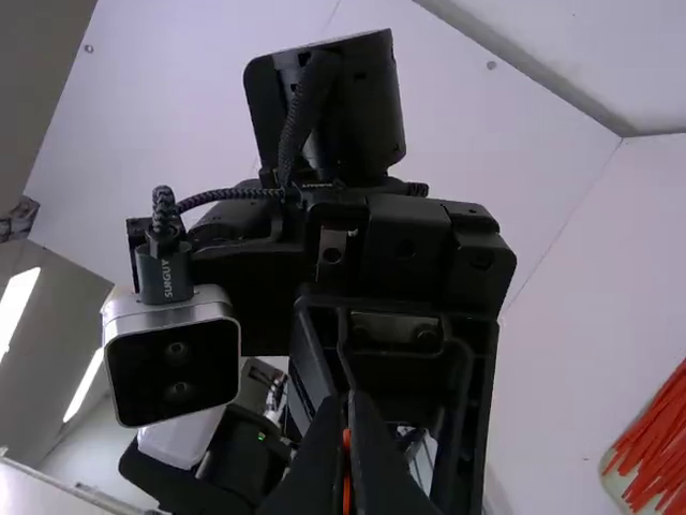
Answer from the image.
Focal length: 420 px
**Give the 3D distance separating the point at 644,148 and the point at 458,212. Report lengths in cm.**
81.2 cm

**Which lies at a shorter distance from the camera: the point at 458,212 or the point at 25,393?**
The point at 458,212

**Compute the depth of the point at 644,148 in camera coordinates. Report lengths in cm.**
74.8 cm

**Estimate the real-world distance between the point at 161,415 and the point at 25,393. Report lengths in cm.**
421.6 cm

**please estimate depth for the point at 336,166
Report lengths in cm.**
19.7 cm

